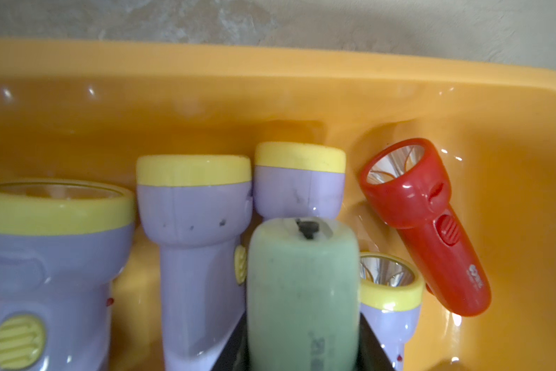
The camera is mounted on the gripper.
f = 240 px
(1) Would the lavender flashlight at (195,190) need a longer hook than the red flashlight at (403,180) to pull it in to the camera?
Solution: no
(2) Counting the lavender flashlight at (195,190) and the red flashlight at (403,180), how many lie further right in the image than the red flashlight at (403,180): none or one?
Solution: none
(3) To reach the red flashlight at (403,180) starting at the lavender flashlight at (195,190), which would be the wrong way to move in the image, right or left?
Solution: left
